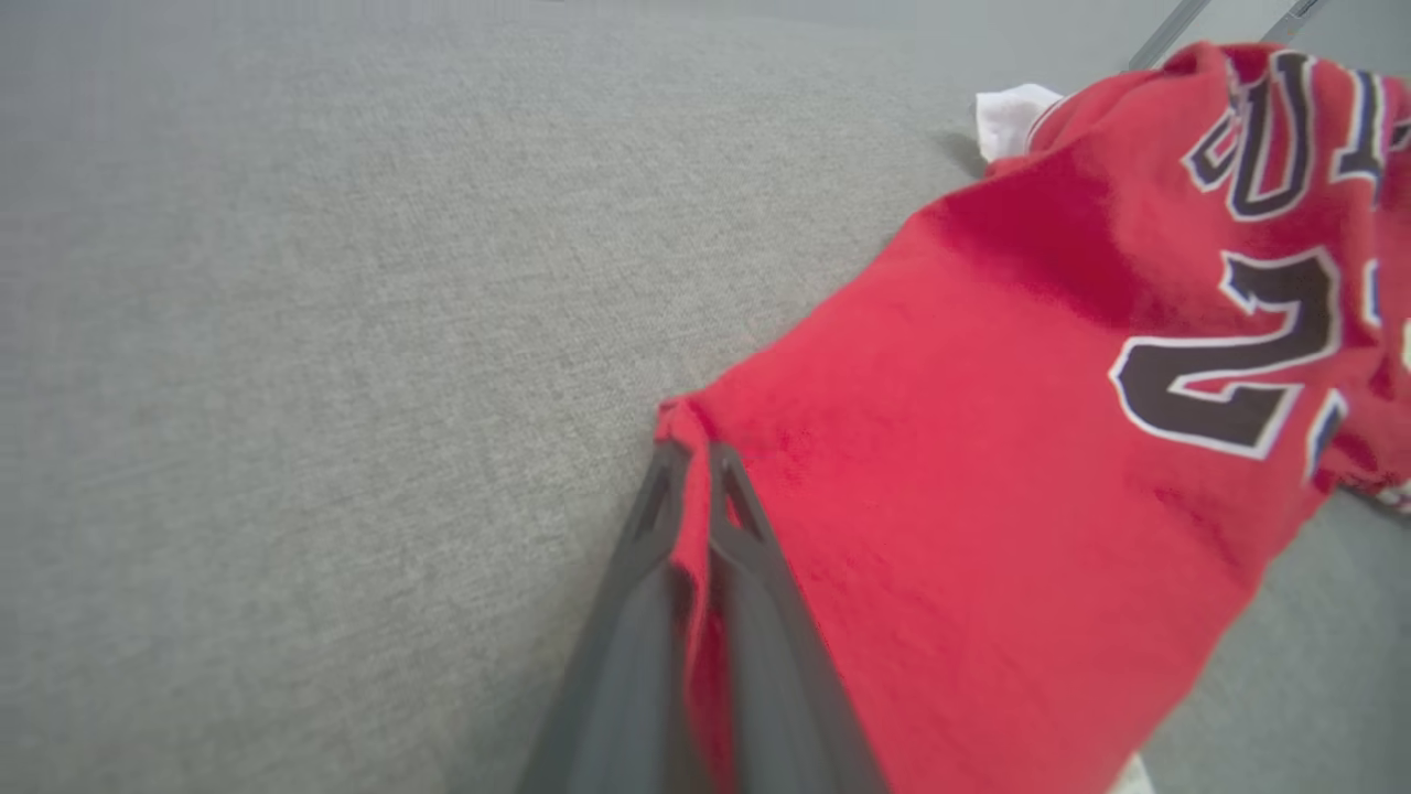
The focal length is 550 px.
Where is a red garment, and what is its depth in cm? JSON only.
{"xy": [1036, 486], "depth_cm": 11.6}
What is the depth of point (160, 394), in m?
0.089
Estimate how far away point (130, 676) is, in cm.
6.8
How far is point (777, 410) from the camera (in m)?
0.109
